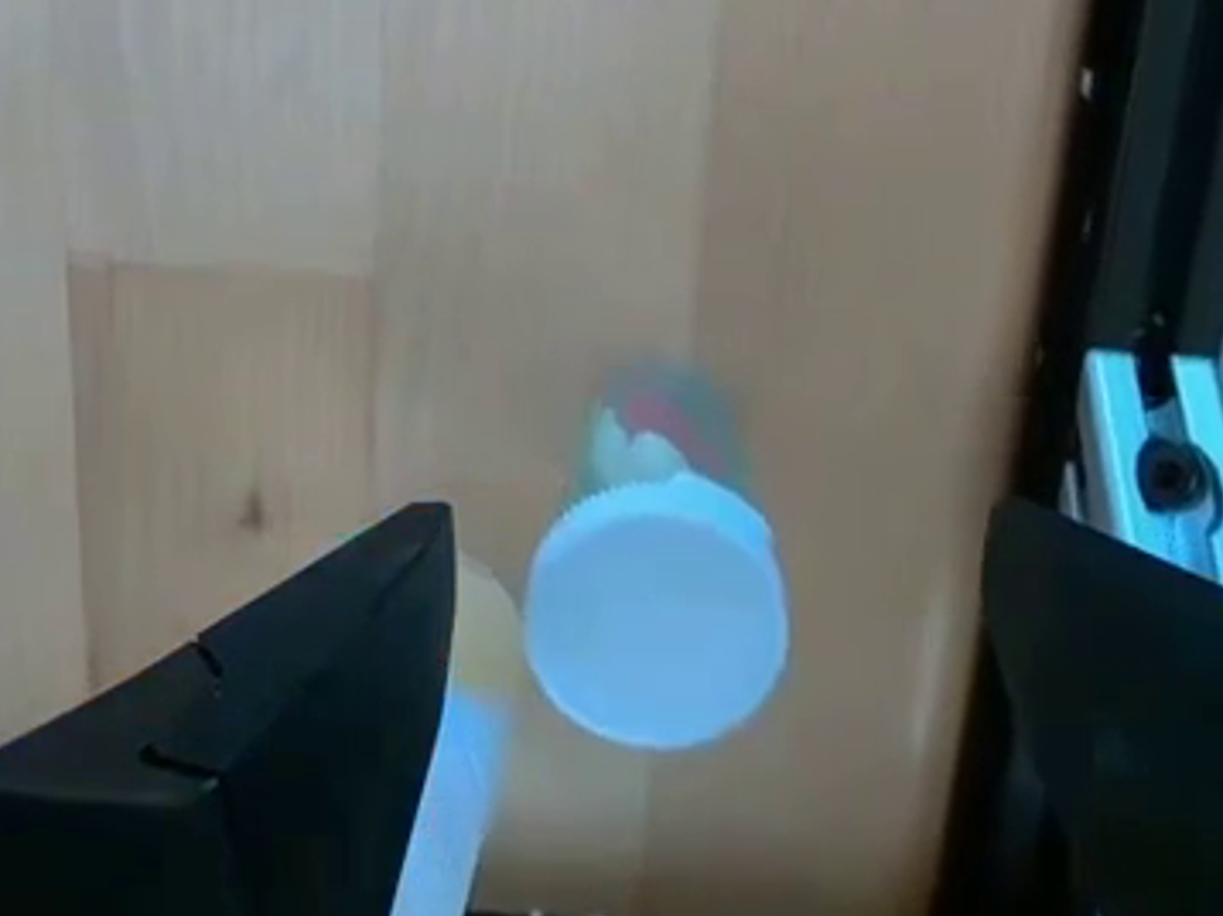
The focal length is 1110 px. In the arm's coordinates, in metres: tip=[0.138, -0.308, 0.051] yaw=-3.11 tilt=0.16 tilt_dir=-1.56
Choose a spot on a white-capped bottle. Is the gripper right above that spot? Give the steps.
White-capped bottle: pixel (657, 616)
Where the gripper would land: (712, 554)
Gap right in the picture ≈ -0.006 m
Gap up in the picture ≈ -0.007 m
Picture right, in the arm's axes = (cos(yaw), sin(yaw)) = (cos(-3.11), sin(-3.11)) = (-1.000, -0.032)
Picture up, in the arm's axes = (-sin(yaw), cos(yaw)) = (0.032, -1.000)
Move = gap right · picture right + gap up · picture up = -0.006 · (-1.000, -0.032) + (-0.007) · (0.032, -1.000) = (0.006, 0.007) m
New position = tip + move = (0.138, -0.308) + (0.006, 0.007) = (0.144, -0.301) m
Distance to move = √(0.006² + 0.007²) = 0.009 m
Lined up (within 0.02 m)? 0.009 < 0.02, so yes
